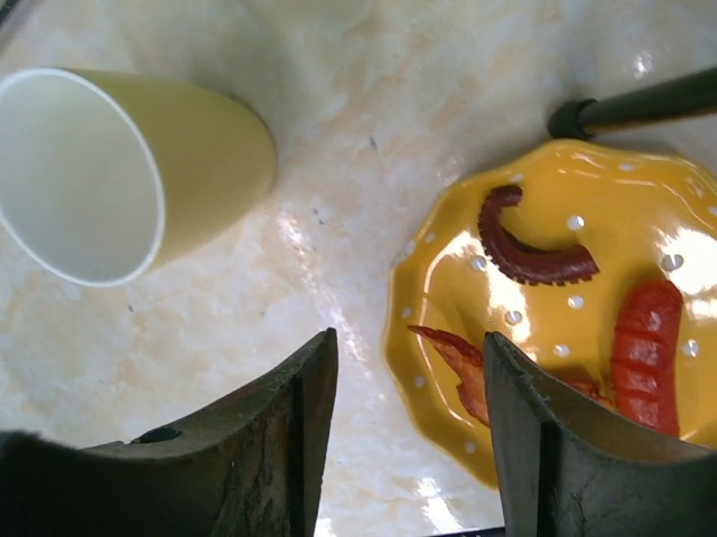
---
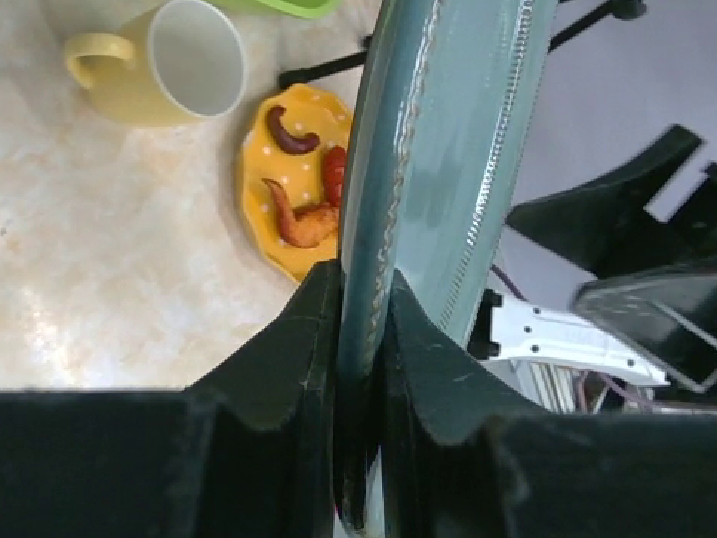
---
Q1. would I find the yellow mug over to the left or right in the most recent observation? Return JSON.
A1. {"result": "left"}

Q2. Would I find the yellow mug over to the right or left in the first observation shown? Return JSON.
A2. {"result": "left"}

